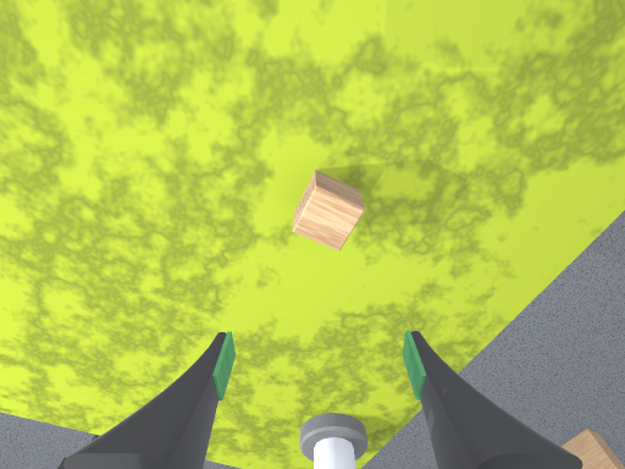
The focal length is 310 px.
what depth is the point at <260, 255> at
(Unit: centimetres) Format: JSON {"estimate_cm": 29.2}
Give me the depth of the block at <327, 211>. (Unit: centimetres) Format: JSON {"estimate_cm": 22.6}
How far back from the lens is the point at <250, 373>? (Unit: centimetres) Format: JSON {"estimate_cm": 37.0}
I want to know how far the point at <562, 105> is from the camera. (Unit: centimetres) Format: JSON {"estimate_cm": 22.8}
Need the farther of the point at <593, 330> and the point at <543, 216> from the camera. Format: JSON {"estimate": "point at <593, 330>"}
Give the depth of the point at <26, 119> relative to the camera. (Unit: centimetres) Format: JSON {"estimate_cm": 23.5}
